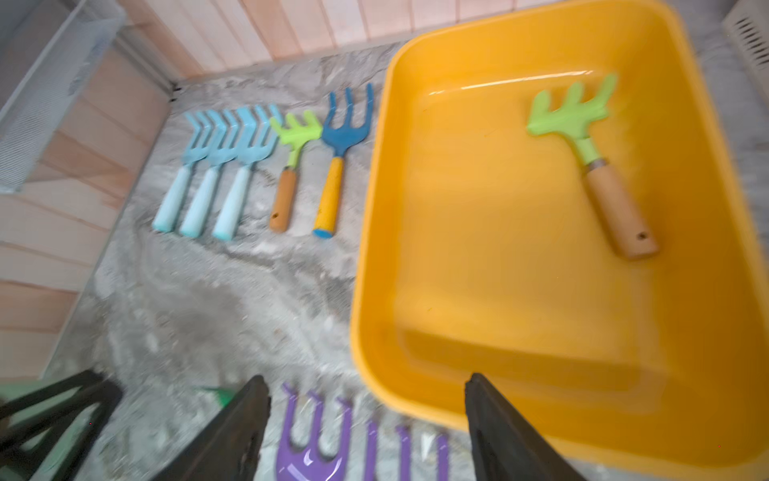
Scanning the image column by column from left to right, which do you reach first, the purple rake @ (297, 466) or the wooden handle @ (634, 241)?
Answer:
the purple rake
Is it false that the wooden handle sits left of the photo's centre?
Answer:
yes
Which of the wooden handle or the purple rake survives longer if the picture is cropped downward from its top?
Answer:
the purple rake
